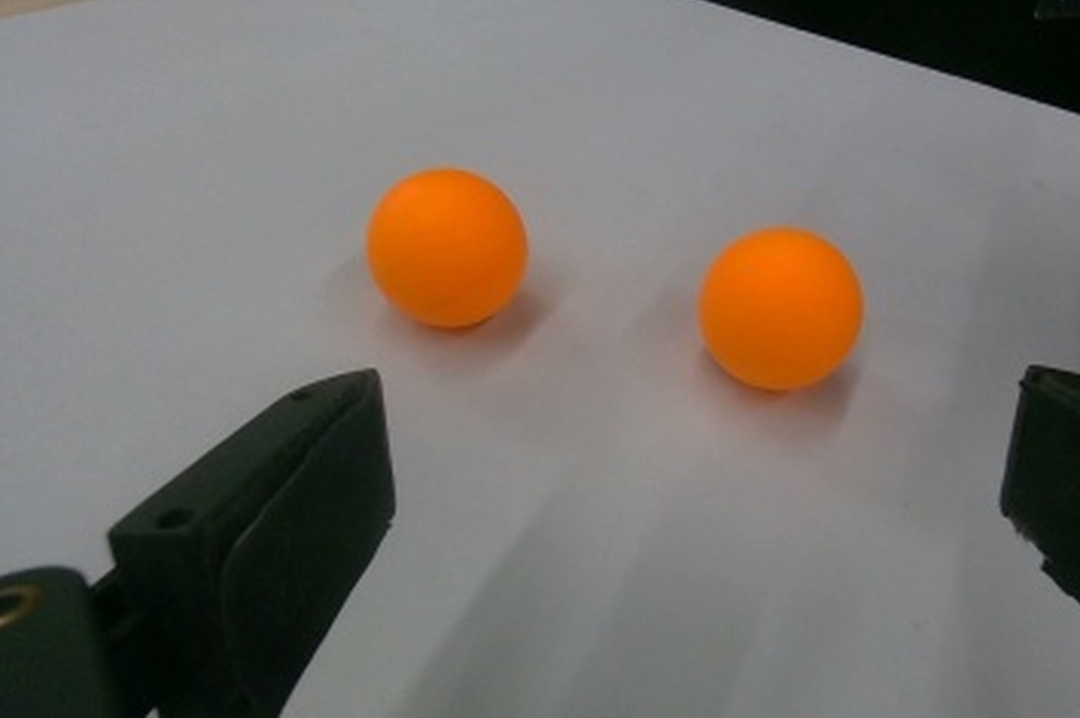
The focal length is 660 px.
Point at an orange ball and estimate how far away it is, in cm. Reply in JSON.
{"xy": [448, 232], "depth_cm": 15.4}
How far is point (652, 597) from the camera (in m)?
0.134
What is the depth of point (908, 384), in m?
0.184
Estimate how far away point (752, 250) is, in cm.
15.5
